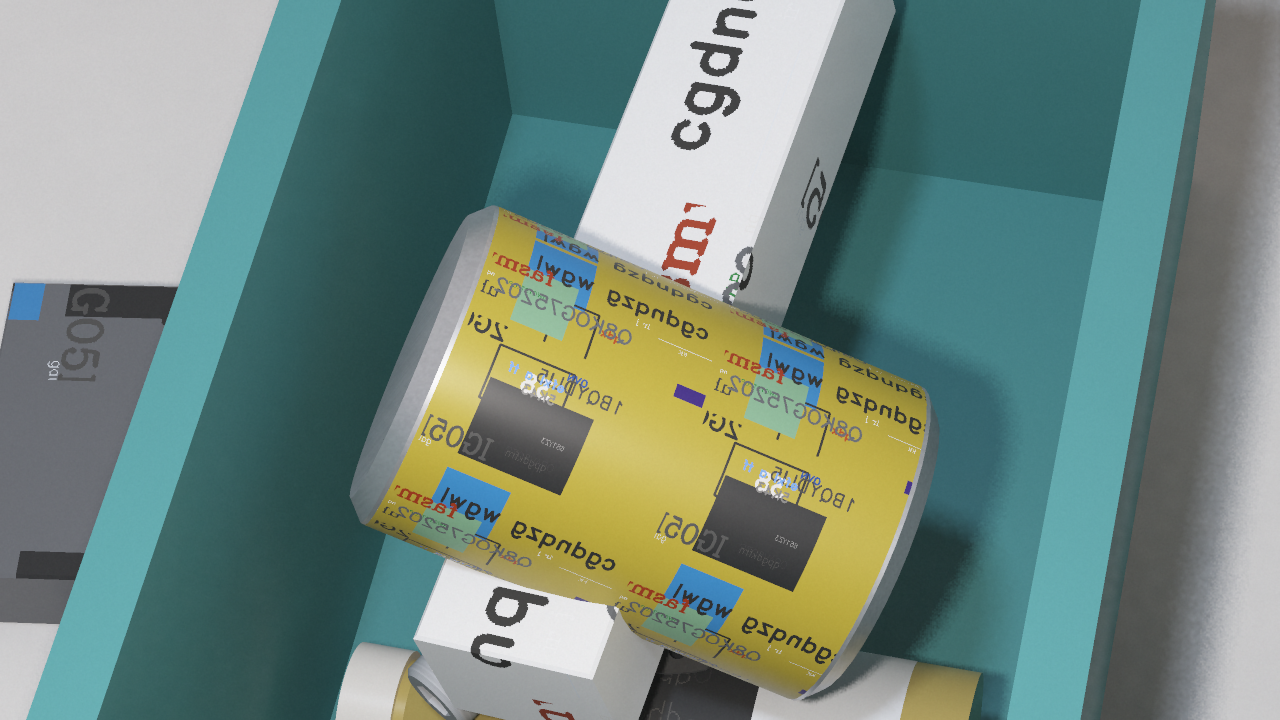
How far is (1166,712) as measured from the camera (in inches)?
32.61

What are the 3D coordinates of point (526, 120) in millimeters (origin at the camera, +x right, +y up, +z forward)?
(-31, 66, 932)

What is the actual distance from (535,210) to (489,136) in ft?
0.078

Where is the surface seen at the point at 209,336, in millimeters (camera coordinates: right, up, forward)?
(-89, 5, 701)

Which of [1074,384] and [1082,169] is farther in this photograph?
[1082,169]

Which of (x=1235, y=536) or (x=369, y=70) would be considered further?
(x=1235, y=536)

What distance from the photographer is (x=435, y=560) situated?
0.860m

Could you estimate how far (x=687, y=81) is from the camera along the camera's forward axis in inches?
30.71

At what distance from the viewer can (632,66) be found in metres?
0.902

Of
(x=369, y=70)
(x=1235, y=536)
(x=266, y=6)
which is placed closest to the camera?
(x=369, y=70)

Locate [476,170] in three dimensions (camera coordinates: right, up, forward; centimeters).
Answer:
(-4.4, 5.1, 90.1)

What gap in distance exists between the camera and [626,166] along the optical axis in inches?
30.36

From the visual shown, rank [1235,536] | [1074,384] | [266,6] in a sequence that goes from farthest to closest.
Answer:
[266,6], [1235,536], [1074,384]

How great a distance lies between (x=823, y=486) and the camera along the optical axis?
70.0 cm

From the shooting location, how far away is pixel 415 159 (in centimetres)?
83.4

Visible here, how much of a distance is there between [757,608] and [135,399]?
226 mm

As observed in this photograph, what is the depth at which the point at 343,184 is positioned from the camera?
2.531ft

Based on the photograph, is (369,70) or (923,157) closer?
(369,70)

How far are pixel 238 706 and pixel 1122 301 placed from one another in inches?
8.57

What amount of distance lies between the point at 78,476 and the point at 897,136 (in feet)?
0.768

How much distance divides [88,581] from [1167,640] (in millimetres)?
294

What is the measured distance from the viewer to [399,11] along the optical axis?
79.6cm

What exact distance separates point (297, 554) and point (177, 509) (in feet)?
0.326
